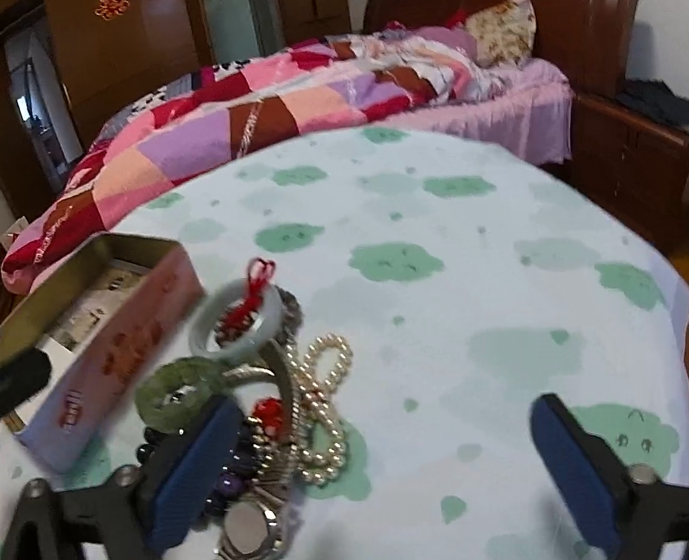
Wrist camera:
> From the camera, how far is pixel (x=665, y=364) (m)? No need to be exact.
0.15 m.
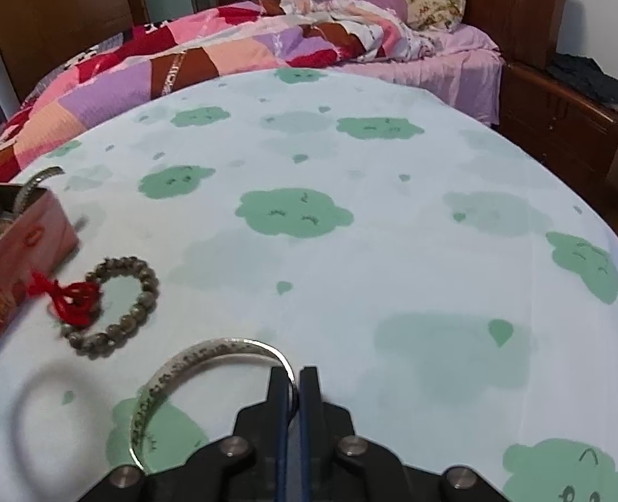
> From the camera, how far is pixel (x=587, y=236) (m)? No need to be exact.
0.16 m.
